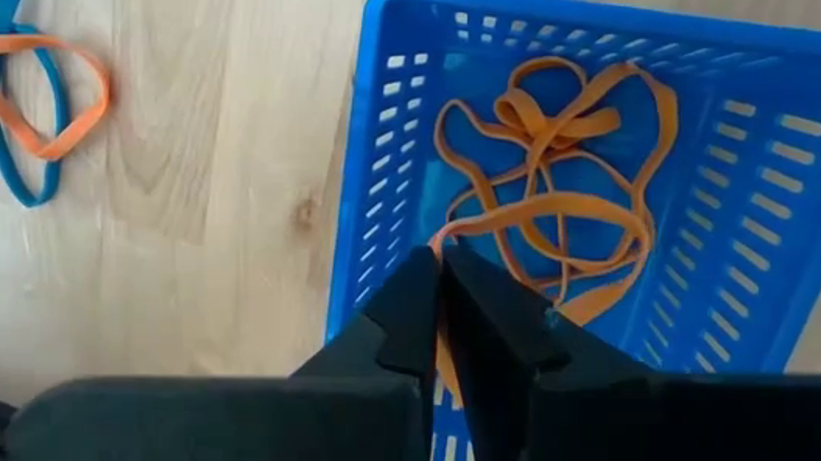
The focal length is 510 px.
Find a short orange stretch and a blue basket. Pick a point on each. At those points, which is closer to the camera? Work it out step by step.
Short orange stretch: pixel (547, 134), depth ≈ 15.8 cm
Blue basket: pixel (754, 193), depth ≈ 13.4 cm
Compare the depths: 13.4 < 15.8
Answer: blue basket
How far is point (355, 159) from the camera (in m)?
0.124
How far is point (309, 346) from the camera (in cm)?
21.4
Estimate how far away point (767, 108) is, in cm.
13.2
